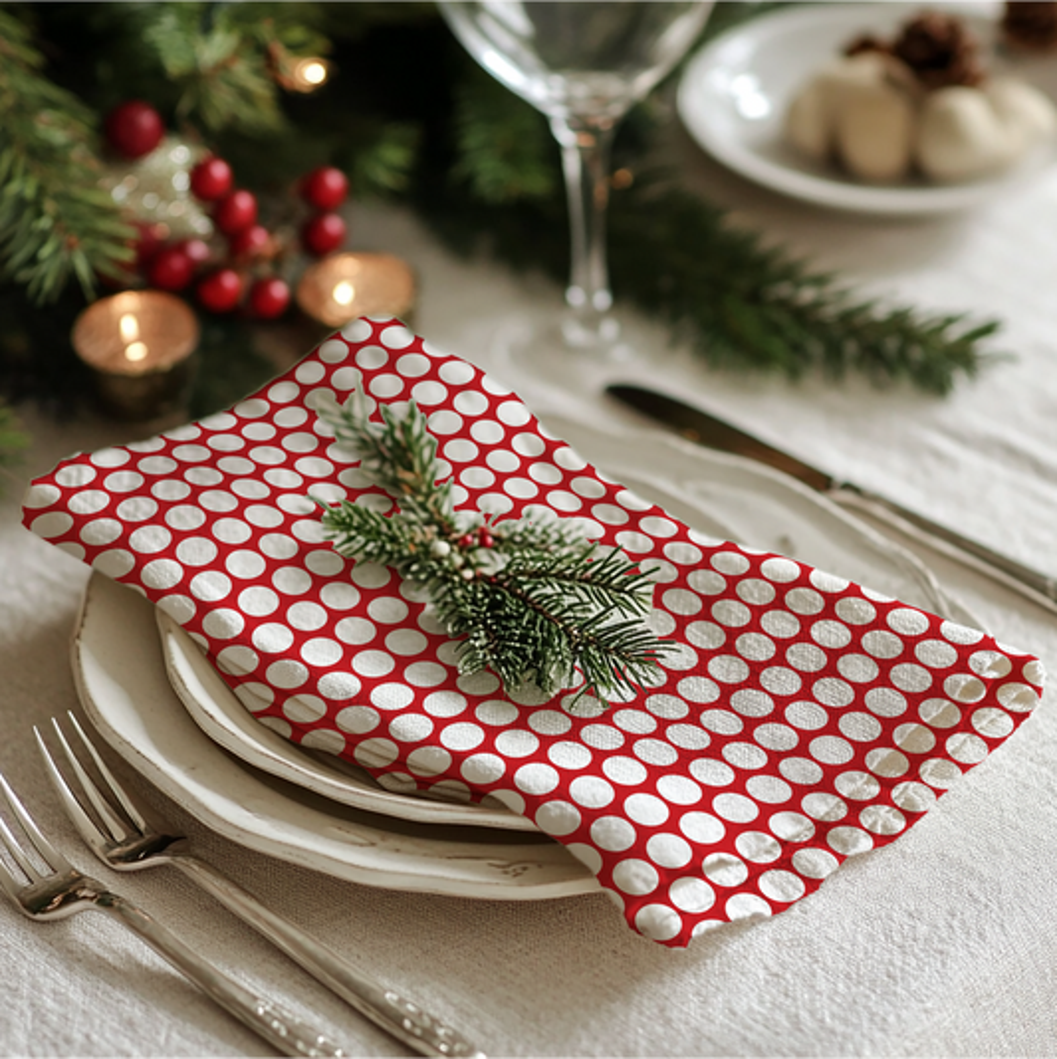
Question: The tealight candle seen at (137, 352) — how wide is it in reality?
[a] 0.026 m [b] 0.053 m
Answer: [b]

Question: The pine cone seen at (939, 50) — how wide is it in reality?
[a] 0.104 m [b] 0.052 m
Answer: [b]

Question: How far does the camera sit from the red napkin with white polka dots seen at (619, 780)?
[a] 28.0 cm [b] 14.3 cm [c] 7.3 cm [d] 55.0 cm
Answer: [d]

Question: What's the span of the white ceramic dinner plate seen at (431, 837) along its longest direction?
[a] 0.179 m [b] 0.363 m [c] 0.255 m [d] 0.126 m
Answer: [c]

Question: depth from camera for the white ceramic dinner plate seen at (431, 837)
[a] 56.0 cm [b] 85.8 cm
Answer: [a]

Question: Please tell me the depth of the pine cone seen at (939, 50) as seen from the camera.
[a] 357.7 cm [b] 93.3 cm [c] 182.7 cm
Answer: [b]

